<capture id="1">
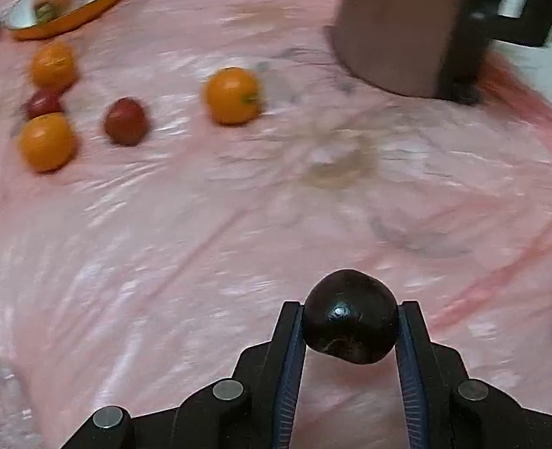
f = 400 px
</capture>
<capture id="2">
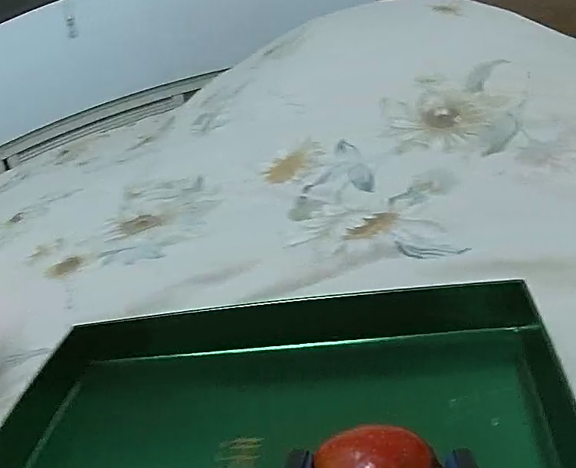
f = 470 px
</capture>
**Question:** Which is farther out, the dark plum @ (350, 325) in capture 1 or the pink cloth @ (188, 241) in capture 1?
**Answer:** pink cloth

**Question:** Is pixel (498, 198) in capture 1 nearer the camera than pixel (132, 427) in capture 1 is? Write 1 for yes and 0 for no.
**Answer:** 0

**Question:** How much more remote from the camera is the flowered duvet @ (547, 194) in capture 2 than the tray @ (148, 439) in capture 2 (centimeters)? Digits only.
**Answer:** 13.0

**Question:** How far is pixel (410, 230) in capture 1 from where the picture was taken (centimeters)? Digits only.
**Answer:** 21.0

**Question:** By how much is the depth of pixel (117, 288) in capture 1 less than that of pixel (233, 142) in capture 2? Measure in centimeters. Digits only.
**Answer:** 50.6

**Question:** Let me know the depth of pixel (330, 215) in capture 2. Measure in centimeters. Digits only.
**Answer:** 43.2

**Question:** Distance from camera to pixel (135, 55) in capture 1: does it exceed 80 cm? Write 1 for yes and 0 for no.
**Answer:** 0

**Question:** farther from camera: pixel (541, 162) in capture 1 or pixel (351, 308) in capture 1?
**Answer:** pixel (541, 162) in capture 1

